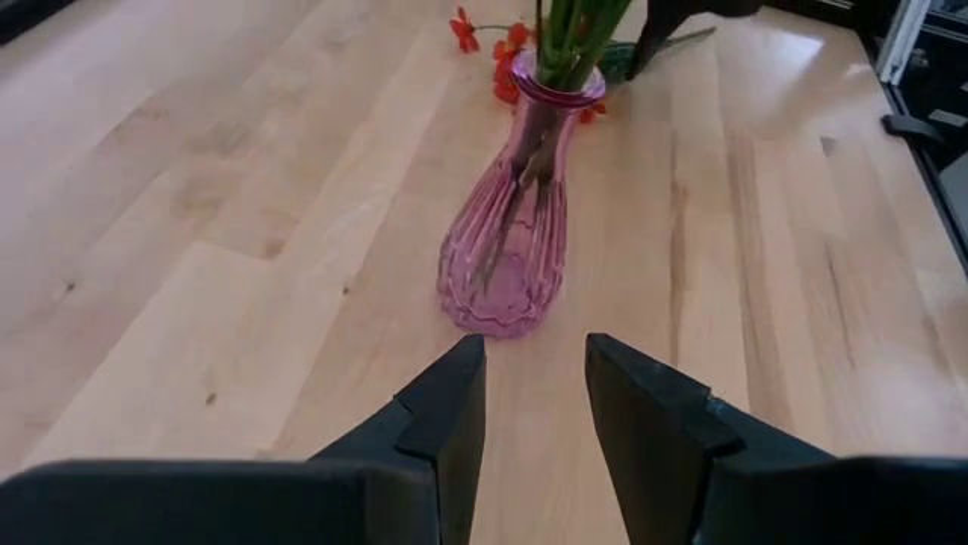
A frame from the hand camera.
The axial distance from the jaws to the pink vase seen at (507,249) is 5 in.
